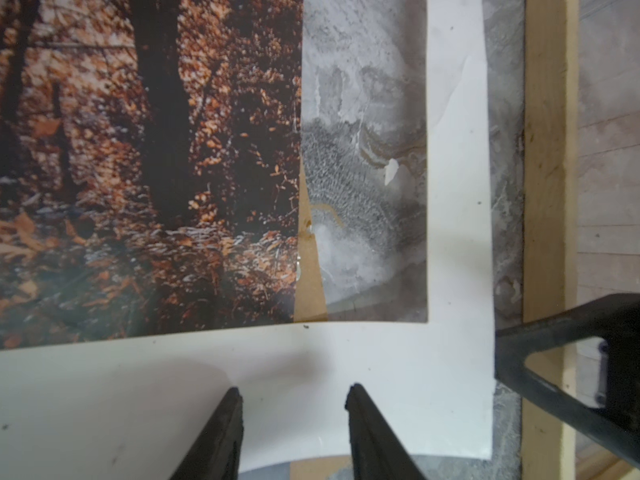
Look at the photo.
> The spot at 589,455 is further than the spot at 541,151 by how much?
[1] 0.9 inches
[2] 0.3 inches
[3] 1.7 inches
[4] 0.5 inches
3
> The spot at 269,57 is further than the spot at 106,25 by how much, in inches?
0.9 inches
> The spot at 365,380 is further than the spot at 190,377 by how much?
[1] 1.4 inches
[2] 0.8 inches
1
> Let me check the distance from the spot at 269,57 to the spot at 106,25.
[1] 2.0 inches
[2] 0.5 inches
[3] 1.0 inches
1
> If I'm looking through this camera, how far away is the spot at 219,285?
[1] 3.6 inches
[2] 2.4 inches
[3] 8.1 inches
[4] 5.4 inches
1
